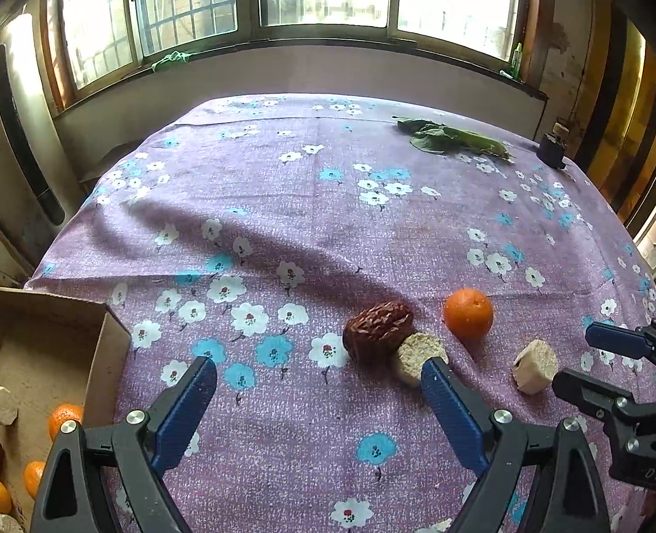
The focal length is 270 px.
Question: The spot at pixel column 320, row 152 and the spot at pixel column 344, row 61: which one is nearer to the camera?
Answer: the spot at pixel column 320, row 152

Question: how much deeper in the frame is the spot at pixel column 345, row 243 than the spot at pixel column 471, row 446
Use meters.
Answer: 0.149 m

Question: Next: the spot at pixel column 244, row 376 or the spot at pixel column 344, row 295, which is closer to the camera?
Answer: the spot at pixel column 244, row 376

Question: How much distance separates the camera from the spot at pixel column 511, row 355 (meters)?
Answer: 0.150 m

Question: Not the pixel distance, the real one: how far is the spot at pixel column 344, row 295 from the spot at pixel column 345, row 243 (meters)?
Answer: 0.052 m

